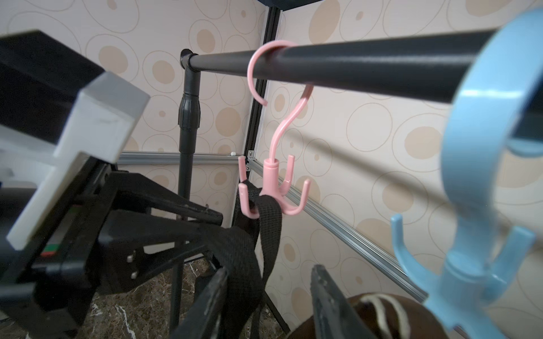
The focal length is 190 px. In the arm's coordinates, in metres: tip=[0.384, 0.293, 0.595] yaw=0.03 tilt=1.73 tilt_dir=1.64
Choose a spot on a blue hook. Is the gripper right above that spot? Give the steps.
Blue hook: at (483, 145)
Spot straight below the gripper: (266, 295)
Error right in the picture ≈ 0.028 m
Error up in the picture ≈ -0.036 m, after correcting for the viewing angle (in raw pixels, the point is above the landing spot)
Picture right, in the arm's axes = (cos(yaw), sin(yaw)) = (cos(0.03), sin(0.03)) = (1.000, 0.030)
Picture up, in the arm's axes = (-sin(yaw), cos(yaw)) = (-0.030, 1.000)
Move = error right × picture right + error up × picture up = 0.028 × (1.000, 0.030) + (-0.036) × (-0.030, 1.000) = (0.029, -0.035) m
Goal = tip + move = (0.384, 0.293) + (0.029, -0.035) = (0.413, 0.258) m
Length of the move = √(0.029² + (-0.035)²) = 0.045 m
Lined up (within 0.02 m)? 0.045 ≥ 0.02, so no
